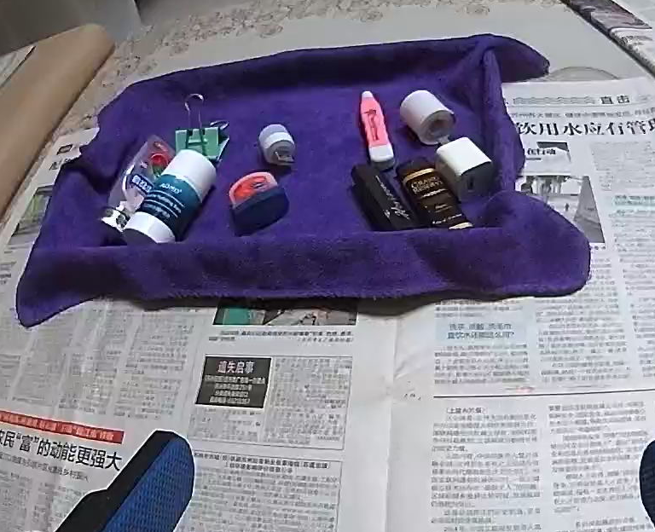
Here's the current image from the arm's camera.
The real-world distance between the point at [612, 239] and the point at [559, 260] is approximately five centimetres.
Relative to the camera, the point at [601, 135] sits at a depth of thirty-four centimetres.
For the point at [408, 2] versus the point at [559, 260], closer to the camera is the point at [559, 260].
